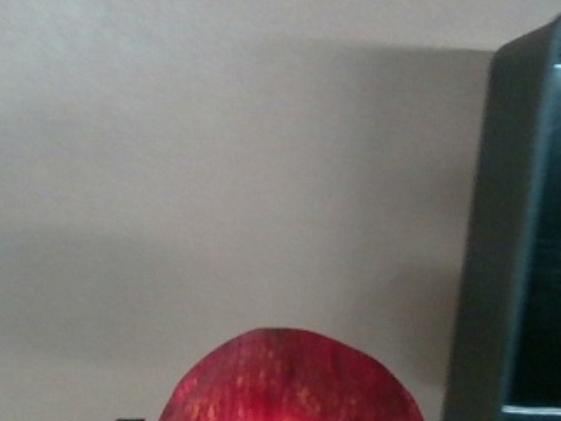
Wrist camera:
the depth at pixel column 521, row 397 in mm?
Roughly 363 millimeters
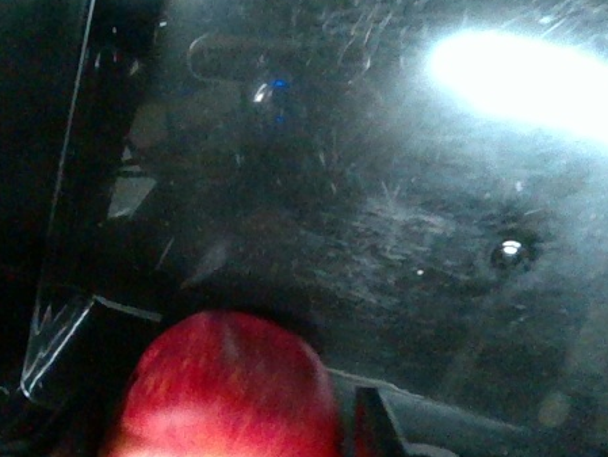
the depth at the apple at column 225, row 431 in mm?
Roughly 123 millimeters
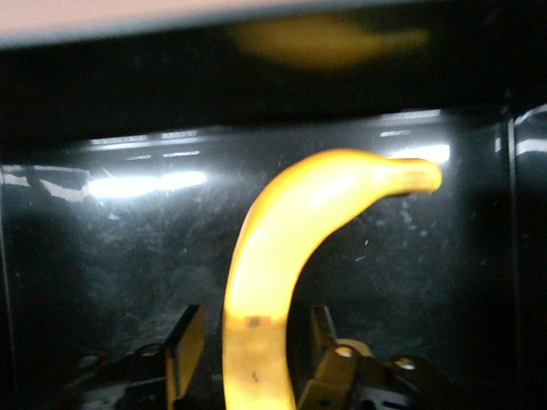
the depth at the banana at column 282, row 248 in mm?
Roughly 130 millimeters
